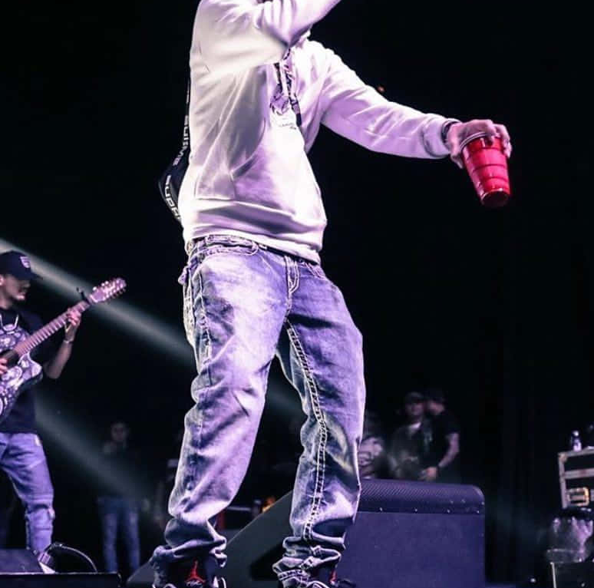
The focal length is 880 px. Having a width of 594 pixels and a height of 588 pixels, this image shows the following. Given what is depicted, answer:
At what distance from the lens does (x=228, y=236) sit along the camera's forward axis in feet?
7.32

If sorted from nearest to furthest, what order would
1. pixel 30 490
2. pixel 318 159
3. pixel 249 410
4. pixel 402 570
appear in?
pixel 249 410 < pixel 402 570 < pixel 30 490 < pixel 318 159

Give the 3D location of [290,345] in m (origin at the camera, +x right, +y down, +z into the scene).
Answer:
(-0.02, 0.14, 2.36)

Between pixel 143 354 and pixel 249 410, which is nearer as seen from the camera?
pixel 249 410

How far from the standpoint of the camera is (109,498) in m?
8.30

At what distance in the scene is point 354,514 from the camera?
232cm

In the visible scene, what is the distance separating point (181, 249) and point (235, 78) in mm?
7477

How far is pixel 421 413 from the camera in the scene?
7649mm

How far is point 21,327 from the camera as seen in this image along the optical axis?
17.4 ft

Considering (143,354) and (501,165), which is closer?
(501,165)

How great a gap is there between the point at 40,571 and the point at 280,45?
136 cm

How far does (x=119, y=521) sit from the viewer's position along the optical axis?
8.30 metres

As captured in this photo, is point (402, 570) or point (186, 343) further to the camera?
point (186, 343)

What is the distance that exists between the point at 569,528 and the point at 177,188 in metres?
2.84

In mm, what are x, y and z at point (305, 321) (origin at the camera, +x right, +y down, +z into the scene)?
(21, 71, 2318)

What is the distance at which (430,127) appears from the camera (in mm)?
2481

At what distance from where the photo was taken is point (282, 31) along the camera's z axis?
2.04 meters

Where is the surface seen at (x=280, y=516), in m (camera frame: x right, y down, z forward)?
(-0.05, 0.65, 2.59)

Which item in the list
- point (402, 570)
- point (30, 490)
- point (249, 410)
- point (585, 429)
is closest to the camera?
point (249, 410)

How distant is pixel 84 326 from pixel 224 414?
8177 millimetres

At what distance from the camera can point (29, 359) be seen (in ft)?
16.9

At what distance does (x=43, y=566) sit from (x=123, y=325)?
7.88m

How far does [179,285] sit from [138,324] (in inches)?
24.8
